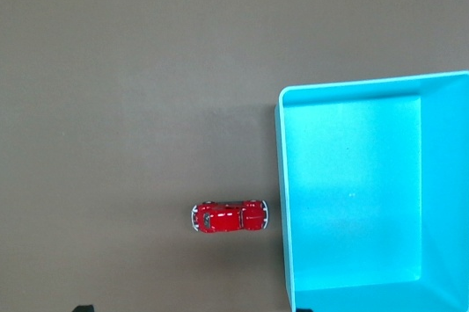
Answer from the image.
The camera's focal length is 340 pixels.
the red beetle toy at (229,216) depth estimate: 0.485 meters
the blue box at (284,209) camera depth: 0.477 meters
length of the red beetle toy at (229,216): 0.110 meters
